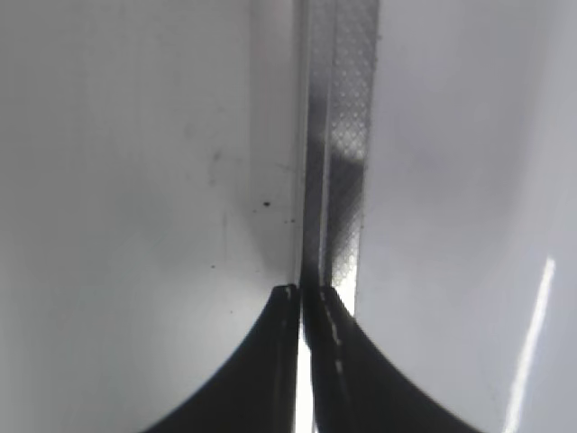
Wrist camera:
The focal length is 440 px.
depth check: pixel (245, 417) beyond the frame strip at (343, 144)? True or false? False.
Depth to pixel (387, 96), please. 110 millimeters.
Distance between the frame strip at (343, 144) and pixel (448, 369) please 79 millimeters.
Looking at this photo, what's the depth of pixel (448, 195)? 120 millimeters.
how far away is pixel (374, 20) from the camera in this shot 103 millimeters.
